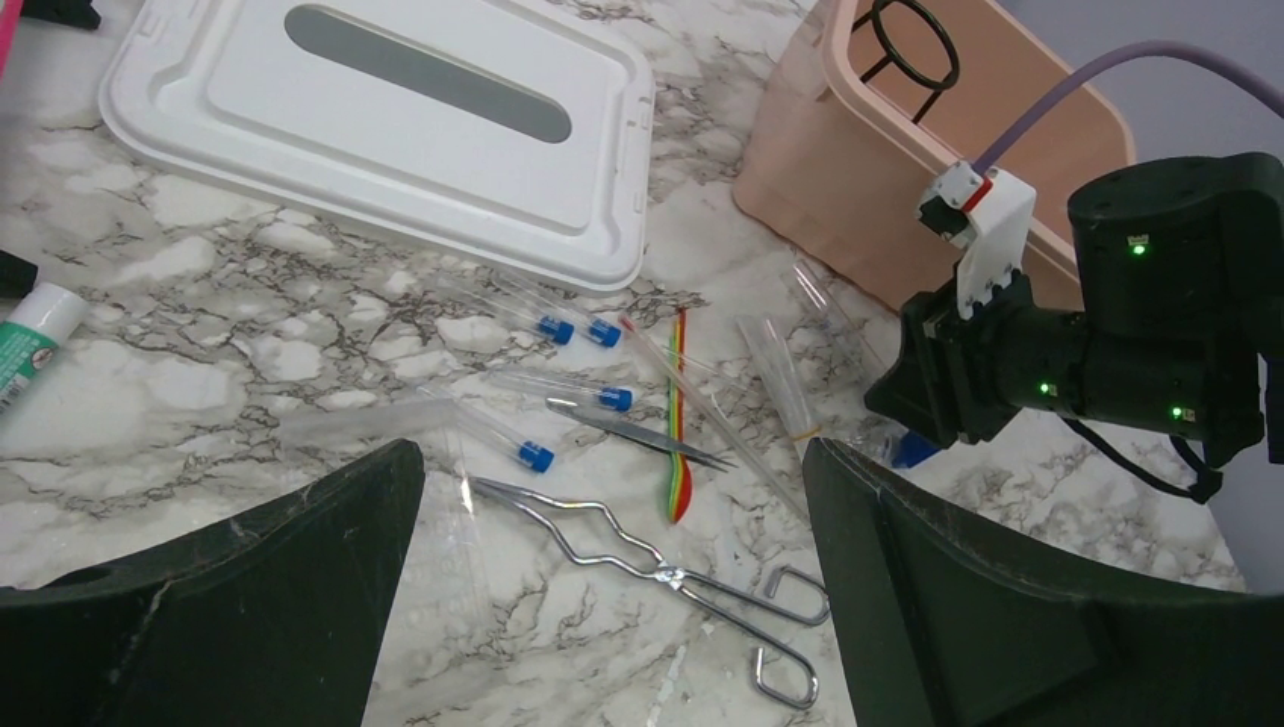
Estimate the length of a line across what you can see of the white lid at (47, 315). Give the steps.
Real span ≈ 2.0 cm
Endpoints: (39, 332), (61, 288)
Apparent span = √((61 − 39)² + (332 − 288)²) = 49 px
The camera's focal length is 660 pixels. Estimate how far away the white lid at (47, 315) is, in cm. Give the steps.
Distance = focal length × real span / apparent span = 660 × 2.0 / 49 = 26.9 cm
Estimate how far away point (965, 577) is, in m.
0.079
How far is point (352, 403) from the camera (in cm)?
32.7
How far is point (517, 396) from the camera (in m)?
0.368
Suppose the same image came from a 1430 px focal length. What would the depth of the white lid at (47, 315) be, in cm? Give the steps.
Distance = focal length × real span / apparent span = 1430 × 2.0 / 49 = 58.4 cm
